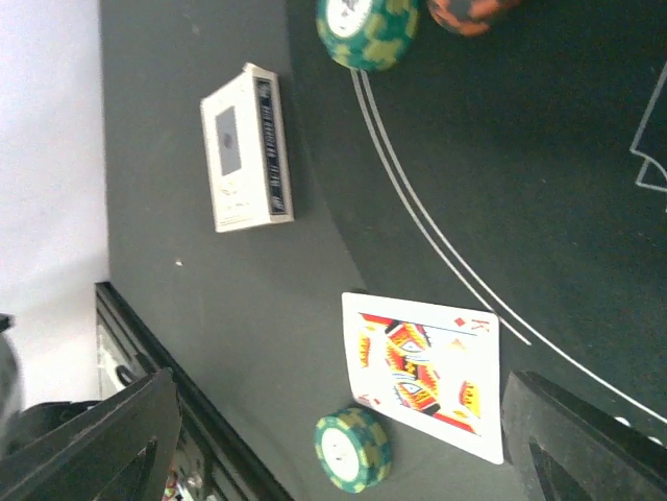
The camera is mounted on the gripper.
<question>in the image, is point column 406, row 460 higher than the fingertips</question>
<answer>No</answer>
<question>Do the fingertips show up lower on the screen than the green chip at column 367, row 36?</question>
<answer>Yes</answer>
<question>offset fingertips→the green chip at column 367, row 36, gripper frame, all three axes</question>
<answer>0.4 inches to the right, then 3.1 inches up, then 4.5 inches forward</answer>
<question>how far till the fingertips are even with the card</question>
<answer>2.9 inches</answer>
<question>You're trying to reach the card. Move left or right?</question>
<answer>Right</answer>
